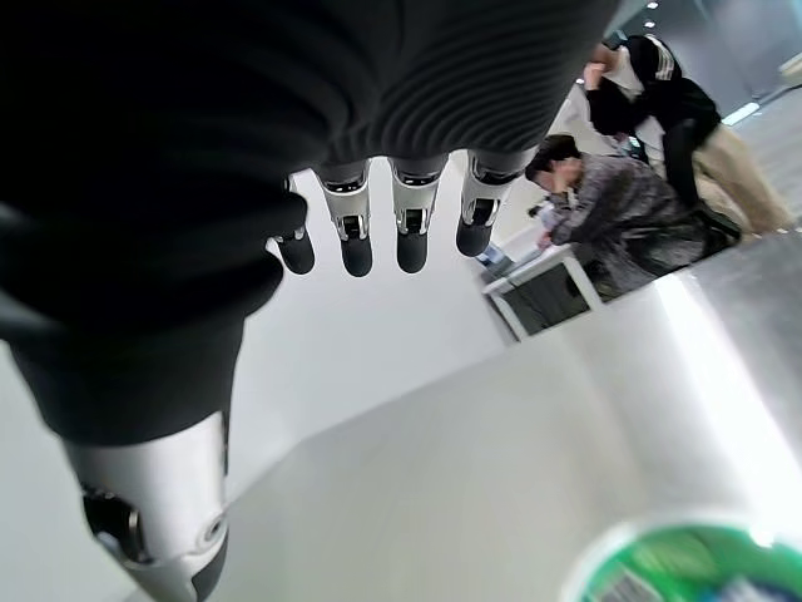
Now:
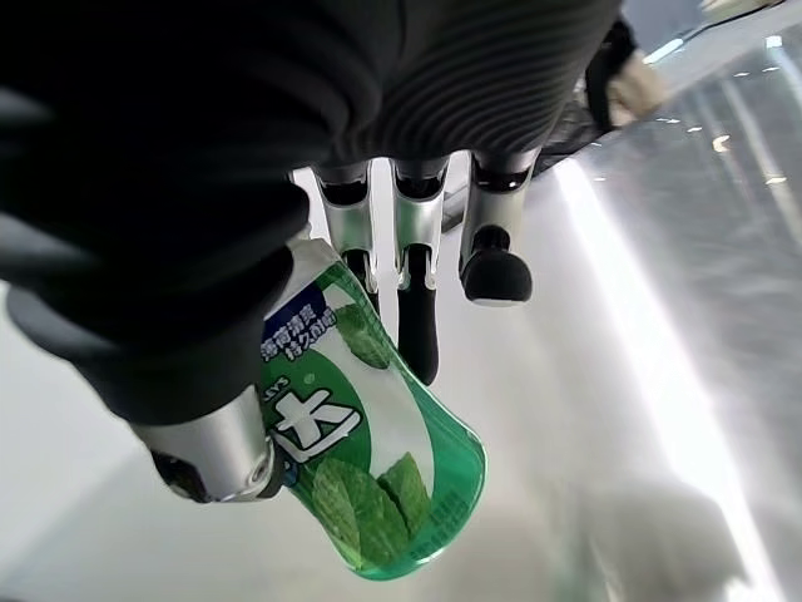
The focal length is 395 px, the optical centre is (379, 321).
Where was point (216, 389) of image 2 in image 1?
on the gripper
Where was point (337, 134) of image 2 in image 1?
on the gripper
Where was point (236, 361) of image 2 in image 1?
on the gripper
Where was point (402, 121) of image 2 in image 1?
on the gripper
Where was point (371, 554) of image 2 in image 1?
out of view
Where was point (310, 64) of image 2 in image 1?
on the gripper
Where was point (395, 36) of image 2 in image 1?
on the gripper
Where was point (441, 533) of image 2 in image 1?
out of view
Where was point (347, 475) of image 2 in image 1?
out of view
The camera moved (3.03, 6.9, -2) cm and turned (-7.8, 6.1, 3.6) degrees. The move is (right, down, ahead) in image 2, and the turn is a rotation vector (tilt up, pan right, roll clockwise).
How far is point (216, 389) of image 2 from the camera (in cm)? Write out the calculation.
Same point in image 1: it moves with the camera, so can't triangulate
Estimated depth ≈ 6.4 cm
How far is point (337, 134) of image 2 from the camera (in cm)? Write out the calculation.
Same point in image 1: it moves with the camera, so can't triangulate
Estimated depth ≈ 6.2 cm
